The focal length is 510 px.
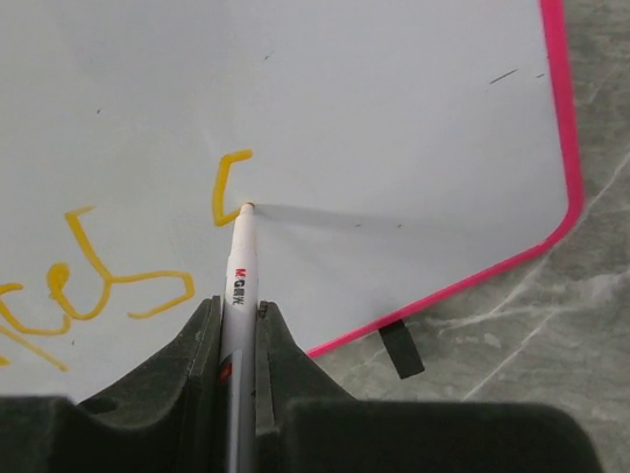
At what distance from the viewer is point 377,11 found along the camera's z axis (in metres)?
0.15

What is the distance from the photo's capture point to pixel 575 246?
0.26 meters

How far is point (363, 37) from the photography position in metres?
0.15

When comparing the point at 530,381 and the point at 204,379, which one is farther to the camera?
the point at 530,381

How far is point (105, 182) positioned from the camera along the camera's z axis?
0.546 ft

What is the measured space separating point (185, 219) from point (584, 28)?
0.710 ft

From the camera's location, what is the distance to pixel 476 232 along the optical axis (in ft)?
0.75

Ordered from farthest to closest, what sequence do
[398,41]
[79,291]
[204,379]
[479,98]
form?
[79,291], [479,98], [398,41], [204,379]

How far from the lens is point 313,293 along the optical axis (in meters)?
0.23

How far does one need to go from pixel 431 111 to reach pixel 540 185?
68mm

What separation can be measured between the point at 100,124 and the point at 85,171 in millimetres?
19

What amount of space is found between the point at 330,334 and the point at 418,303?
46 millimetres

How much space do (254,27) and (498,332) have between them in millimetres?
196

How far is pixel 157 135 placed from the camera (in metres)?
0.16

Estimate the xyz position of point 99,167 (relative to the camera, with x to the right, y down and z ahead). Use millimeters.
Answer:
(-72, -23, 162)

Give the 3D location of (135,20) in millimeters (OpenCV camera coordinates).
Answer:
(-49, -59, 133)

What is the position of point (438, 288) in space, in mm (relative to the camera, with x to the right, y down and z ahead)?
(58, 25, 249)

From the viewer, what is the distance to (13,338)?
0.21 metres

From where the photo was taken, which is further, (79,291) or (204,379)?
(79,291)

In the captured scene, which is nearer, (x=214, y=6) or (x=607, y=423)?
(x=214, y=6)

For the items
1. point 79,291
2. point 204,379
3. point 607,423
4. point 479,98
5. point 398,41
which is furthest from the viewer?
point 607,423

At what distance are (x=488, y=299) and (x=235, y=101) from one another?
173mm

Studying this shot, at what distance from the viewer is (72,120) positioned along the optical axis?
14.8 cm
